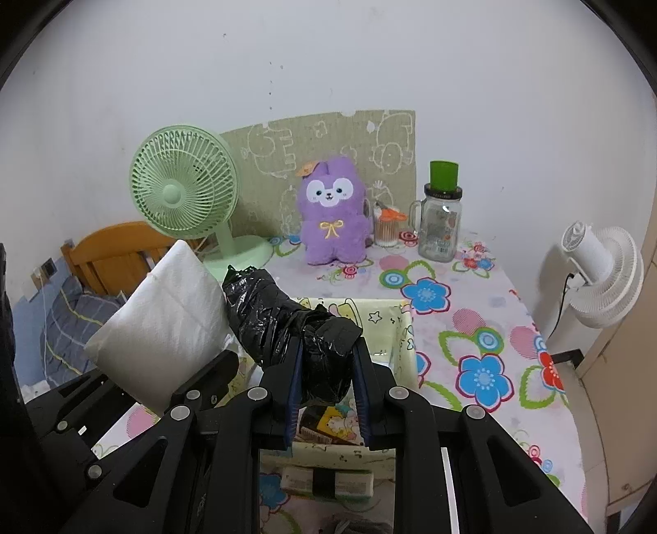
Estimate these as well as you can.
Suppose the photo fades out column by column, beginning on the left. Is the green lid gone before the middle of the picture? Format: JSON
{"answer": "no"}
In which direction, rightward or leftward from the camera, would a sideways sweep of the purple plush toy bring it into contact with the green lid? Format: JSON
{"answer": "rightward"}
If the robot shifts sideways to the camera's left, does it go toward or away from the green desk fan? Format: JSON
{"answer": "toward"}
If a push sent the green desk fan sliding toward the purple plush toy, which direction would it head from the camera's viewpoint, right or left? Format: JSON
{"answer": "right"}
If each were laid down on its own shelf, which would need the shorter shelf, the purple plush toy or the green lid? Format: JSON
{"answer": "the green lid"}
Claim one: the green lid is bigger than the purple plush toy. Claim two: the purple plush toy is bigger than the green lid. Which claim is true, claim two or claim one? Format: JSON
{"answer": "claim two"}
